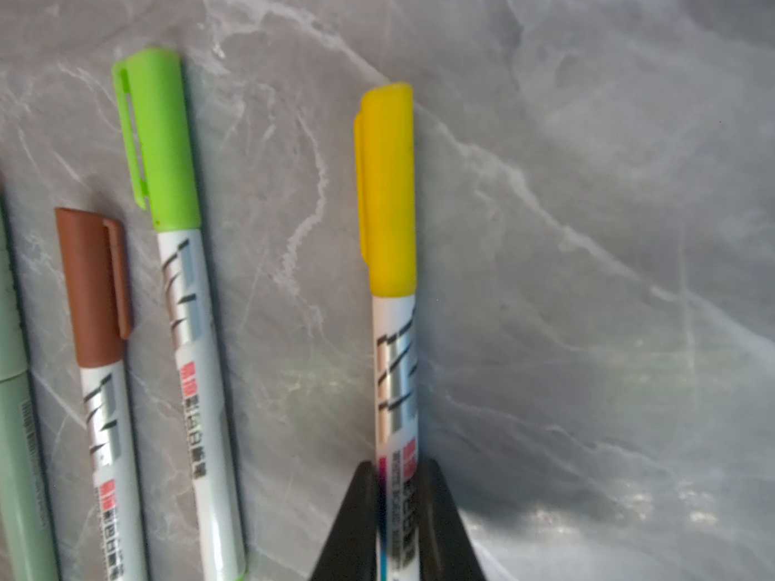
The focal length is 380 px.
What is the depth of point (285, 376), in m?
0.104
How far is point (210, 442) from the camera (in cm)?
10.2
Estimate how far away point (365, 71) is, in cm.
8.9
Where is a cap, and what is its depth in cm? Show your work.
Location: (92, 235)
Opposite edges: (87, 212), (109, 364)
Size in the image = sqrt((109 - 87)^2 + (364 - 212)^2) = 154 px
Physical size: about 4.1 cm
Distance from the camera = focal length * physical size / size in the image = 380 * 4.1 / 154 = 10.1 cm
